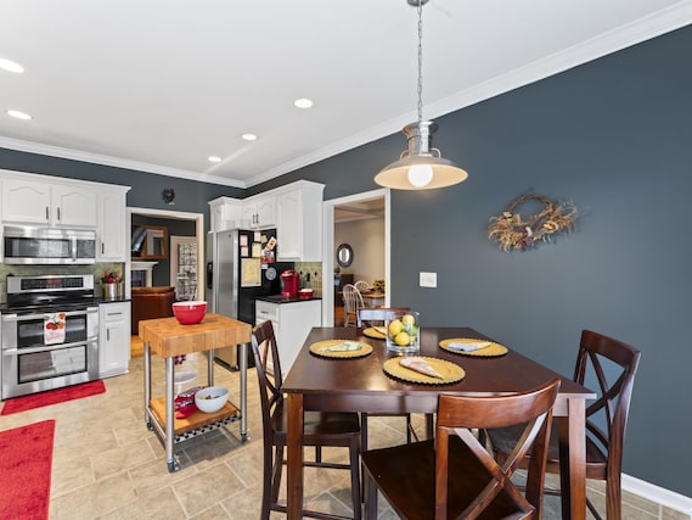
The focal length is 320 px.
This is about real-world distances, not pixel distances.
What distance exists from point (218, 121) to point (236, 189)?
2315mm

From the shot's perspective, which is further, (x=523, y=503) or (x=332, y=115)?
(x=332, y=115)

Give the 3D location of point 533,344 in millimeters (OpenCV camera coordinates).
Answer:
(1341, 601, 2378)

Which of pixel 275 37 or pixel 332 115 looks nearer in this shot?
pixel 275 37

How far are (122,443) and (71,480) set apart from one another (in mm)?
407

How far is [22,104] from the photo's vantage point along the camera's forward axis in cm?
268

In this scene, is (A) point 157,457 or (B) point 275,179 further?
(B) point 275,179

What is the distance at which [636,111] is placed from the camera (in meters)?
1.99

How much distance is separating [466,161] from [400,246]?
0.95 metres

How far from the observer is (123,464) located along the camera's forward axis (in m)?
2.11

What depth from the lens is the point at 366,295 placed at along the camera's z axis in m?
6.48

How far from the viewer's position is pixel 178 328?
2213mm

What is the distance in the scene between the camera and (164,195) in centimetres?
455

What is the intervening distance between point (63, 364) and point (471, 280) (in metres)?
4.20

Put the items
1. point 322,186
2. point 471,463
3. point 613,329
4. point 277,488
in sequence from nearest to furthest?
1. point 471,463
2. point 277,488
3. point 613,329
4. point 322,186

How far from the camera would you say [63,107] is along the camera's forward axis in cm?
275

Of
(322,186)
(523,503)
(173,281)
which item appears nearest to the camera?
(523,503)

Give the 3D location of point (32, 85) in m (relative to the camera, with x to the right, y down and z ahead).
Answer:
(-2.46, -1.37, 2.41)

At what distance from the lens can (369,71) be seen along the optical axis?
2362 millimetres

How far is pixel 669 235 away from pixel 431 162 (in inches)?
58.1

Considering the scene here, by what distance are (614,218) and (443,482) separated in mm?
1988

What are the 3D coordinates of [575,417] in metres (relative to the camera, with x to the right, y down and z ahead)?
(0.86, 0.59, 1.25)

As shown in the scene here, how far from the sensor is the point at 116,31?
187 centimetres
